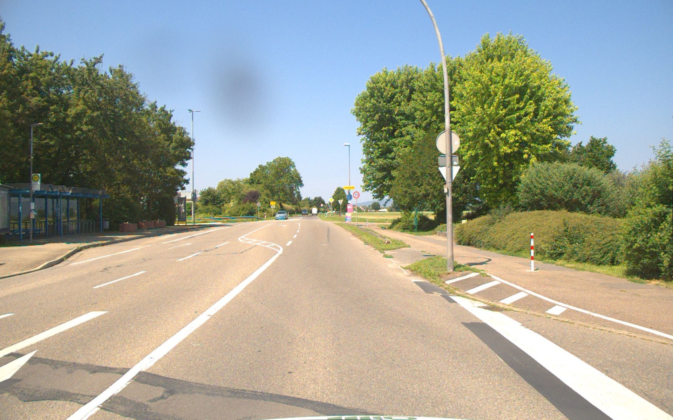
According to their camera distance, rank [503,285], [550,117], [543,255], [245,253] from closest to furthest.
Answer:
[503,285]
[543,255]
[245,253]
[550,117]

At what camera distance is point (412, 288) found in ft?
38.3

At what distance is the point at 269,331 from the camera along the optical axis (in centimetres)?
724

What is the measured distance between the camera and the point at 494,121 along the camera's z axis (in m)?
36.8

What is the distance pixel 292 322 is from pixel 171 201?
49.9 m

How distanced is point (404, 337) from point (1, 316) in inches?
238

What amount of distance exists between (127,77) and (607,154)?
125 ft

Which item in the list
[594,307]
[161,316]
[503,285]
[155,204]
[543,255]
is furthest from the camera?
[155,204]

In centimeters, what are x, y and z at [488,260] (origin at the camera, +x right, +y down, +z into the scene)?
(444, 156, 1719)

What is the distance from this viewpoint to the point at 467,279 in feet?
41.8

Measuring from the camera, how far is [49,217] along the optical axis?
33.5 metres

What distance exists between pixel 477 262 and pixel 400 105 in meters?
35.9

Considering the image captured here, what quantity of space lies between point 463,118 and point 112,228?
2628 cm

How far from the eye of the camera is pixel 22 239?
1071 inches

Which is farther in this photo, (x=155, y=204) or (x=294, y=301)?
(x=155, y=204)

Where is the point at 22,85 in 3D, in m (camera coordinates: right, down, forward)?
(-17.50, -6.32, 31.02)

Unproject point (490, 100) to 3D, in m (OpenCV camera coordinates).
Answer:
(9.75, -6.65, 37.09)

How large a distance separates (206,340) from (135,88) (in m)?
35.9

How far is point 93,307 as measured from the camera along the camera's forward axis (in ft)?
29.7

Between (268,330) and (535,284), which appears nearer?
(268,330)

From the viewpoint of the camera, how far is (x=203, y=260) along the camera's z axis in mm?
17208

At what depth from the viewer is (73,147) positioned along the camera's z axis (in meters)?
35.9
